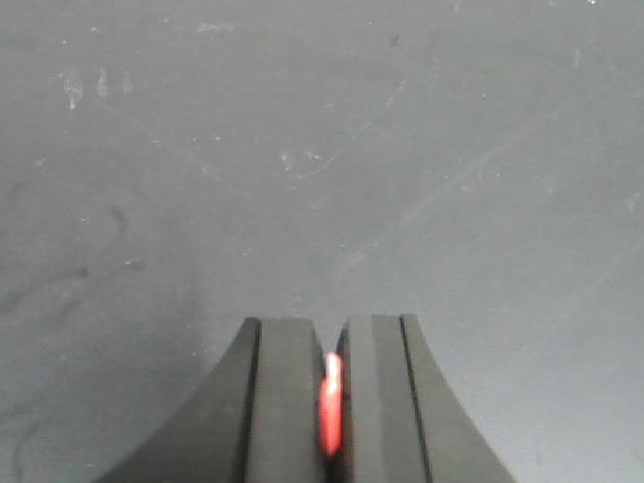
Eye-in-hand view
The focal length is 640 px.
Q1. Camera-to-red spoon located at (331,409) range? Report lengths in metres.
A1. About 0.091m from the camera.

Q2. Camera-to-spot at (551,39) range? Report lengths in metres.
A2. About 0.280m from the camera.

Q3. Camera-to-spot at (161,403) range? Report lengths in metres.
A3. About 0.211m from the camera.

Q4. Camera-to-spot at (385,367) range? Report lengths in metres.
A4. About 0.098m from the camera.

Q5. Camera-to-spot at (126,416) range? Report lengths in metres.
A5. About 0.209m from the camera.

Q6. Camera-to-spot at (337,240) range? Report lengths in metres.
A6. About 0.236m from the camera.

